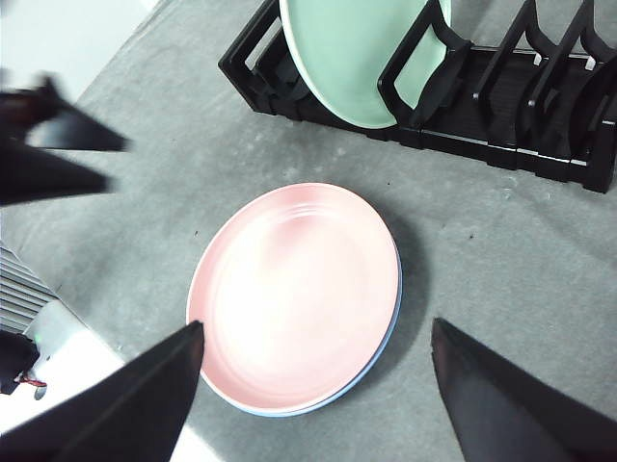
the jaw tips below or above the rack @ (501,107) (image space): below
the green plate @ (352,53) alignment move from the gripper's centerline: 3cm right, 8cm up
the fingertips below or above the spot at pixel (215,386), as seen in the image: above
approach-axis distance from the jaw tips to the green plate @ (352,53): 32cm
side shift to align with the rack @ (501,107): 16cm right
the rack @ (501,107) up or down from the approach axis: up
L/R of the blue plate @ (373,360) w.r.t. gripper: right
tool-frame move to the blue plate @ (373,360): 4cm right, 13cm down, 16cm forward
